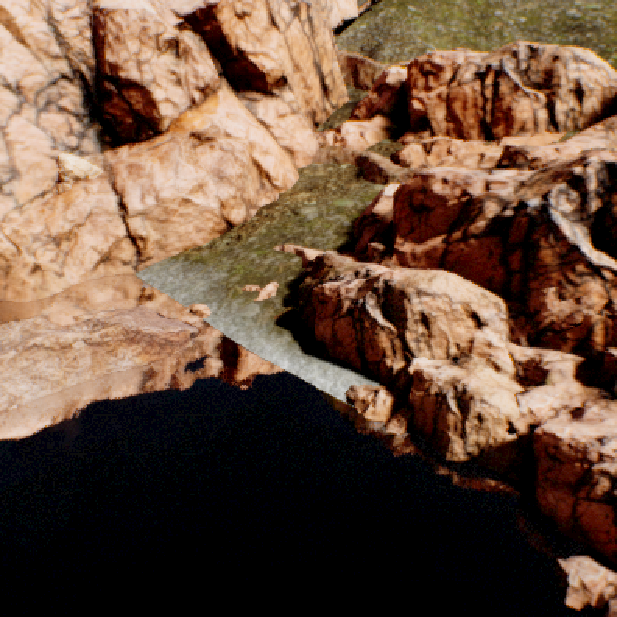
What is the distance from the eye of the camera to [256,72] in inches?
1743

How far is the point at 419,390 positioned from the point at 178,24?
38.4 meters

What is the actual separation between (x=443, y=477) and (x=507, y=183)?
1453 centimetres

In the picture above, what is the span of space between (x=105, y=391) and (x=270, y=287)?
36.6ft

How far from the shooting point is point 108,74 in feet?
132

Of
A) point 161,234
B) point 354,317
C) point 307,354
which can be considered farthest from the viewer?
point 161,234

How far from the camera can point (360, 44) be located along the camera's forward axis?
213 feet

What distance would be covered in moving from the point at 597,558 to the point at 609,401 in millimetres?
5357

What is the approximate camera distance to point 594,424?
1638 centimetres

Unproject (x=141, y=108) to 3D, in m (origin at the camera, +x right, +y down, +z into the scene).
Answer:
(-13.62, -16.23, 40.44)

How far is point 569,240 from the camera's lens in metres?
20.2

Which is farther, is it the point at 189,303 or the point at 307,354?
the point at 189,303

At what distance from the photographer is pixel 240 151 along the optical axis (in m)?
39.1

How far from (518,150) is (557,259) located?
1694cm

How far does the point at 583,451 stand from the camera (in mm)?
15146

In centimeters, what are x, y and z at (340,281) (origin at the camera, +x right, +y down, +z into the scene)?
(157, -133, 2471)

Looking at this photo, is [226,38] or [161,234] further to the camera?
[226,38]

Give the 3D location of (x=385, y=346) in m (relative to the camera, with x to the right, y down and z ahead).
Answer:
(3.31, 1.66, 21.50)

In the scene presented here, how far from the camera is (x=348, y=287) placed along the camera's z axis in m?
23.7

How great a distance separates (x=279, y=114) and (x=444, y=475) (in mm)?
37794

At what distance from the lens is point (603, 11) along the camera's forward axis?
2484 inches

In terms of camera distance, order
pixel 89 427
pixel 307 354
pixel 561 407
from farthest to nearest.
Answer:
1. pixel 307 354
2. pixel 89 427
3. pixel 561 407

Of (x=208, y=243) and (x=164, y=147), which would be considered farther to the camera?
(x=164, y=147)
